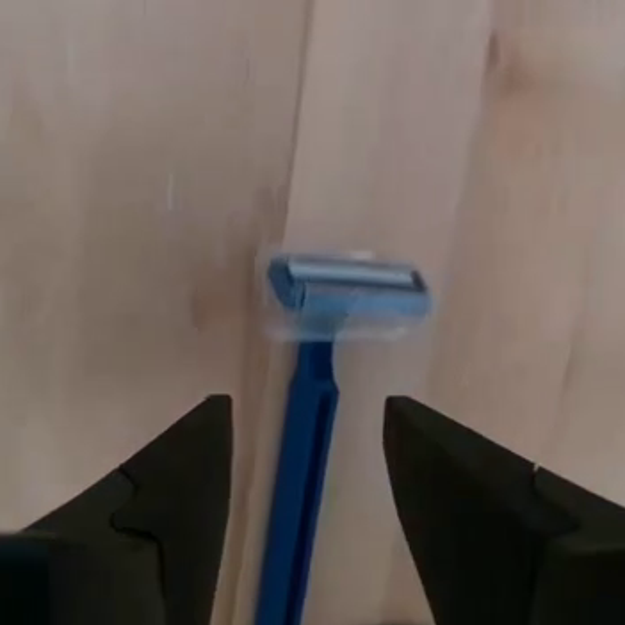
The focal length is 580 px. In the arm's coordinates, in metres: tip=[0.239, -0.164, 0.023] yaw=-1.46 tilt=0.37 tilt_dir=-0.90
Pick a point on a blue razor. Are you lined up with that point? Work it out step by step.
Blue razor: pixel (321, 357)
Spot straight below the gripper: (257, 383)
Gap right in the picture ~ 0.017 m
Gap up in the picture ~ 0.006 m
Picture right, in the arm's axes = (cos(yaw), sin(yaw)) = (cos(-1.46), sin(-1.46)) = (0.111, -0.994)
Picture up, in the arm's axes = (-sin(yaw), cos(yaw)) = (0.994, 0.111)
Move = gap right * picture right + gap up * picture up = 0.017 * (0.111, -0.994) + 0.006 * (0.994, 0.111) = (0.008, -0.016) m
New position = tip + move = (0.239, -0.164) + (0.008, -0.016) = (0.247, -0.180) m
Length of the move = sqrt(0.008**2 + (-0.016)**2) = 0.018 m
Lined up (within 0.02 m)? 0.018 < 0.02, so yes
